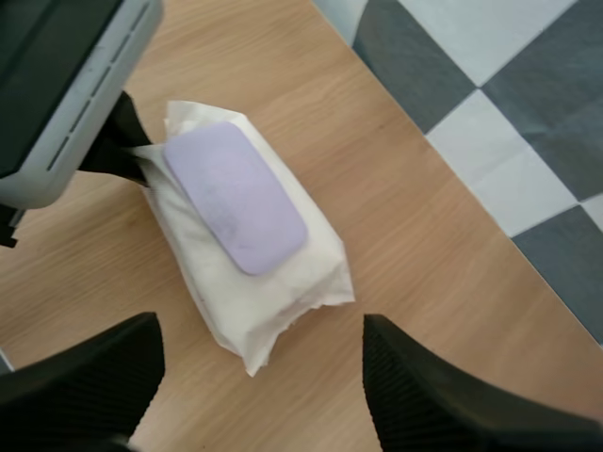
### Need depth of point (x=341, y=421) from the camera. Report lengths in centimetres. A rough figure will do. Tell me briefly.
It's about 30 cm away.

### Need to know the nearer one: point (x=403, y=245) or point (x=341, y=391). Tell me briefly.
Point (x=341, y=391) is in front.

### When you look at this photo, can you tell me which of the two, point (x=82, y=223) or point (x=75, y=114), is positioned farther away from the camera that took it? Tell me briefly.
Probably point (x=82, y=223).

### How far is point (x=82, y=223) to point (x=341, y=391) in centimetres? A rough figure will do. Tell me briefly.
The distance is about 26 cm.

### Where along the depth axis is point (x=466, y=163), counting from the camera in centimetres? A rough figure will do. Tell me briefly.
About 42 cm from the camera.

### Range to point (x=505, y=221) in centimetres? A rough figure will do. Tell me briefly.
Depth: 42 cm.

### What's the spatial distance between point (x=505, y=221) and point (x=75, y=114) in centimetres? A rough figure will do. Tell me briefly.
It comes to 43 cm.

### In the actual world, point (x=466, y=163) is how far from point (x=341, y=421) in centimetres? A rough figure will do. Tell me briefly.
Approximately 31 cm.

